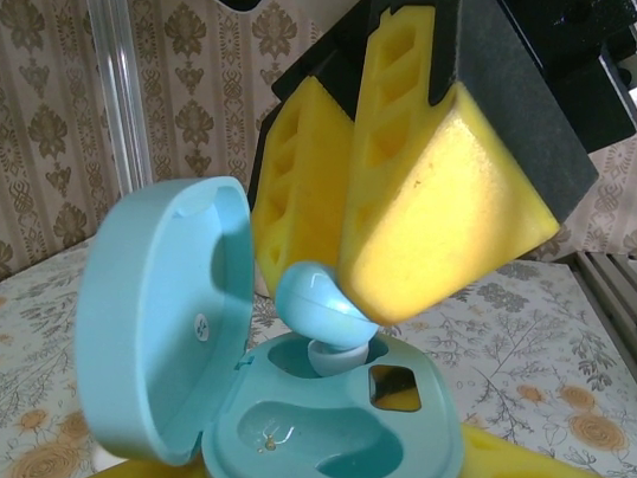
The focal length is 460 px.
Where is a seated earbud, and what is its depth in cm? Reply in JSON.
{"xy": [311, 304], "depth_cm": 8.1}
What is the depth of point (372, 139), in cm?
8.7
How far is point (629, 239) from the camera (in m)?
0.666
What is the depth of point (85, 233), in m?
0.725
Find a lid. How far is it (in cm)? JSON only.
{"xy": [163, 315], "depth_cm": 7.0}
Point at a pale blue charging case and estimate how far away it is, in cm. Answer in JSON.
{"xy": [321, 476], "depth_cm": 5.8}
